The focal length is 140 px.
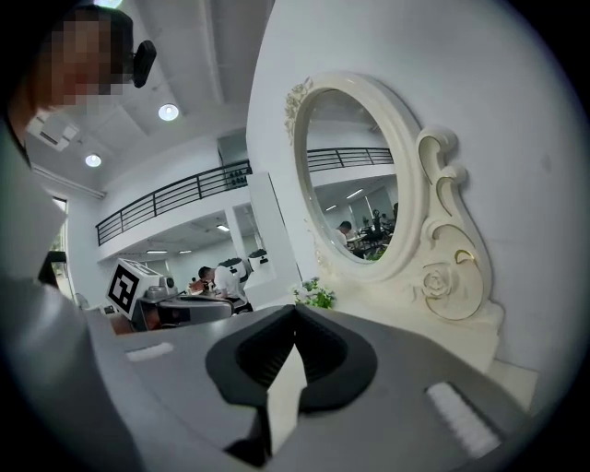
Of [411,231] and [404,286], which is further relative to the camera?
[404,286]

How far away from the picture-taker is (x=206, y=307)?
0.513 feet

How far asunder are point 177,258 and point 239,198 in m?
3.833

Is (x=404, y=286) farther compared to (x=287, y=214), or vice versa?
(x=287, y=214)

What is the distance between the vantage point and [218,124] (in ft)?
11.326

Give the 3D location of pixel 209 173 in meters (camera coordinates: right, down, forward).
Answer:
(-2.414, -1.761, 3.393)

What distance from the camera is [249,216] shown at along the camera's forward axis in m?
4.139

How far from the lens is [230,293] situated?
7.066ft

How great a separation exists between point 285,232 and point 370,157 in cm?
122.2

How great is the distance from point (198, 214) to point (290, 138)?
3533 millimetres

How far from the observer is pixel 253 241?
4.288 m

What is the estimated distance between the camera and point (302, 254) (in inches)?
44.72

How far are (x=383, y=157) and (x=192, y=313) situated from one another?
1.439 feet

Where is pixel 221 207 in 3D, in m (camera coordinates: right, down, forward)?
(-1.855, -0.710, 3.251)

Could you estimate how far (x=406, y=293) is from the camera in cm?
25.4

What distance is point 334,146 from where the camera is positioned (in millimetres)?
406
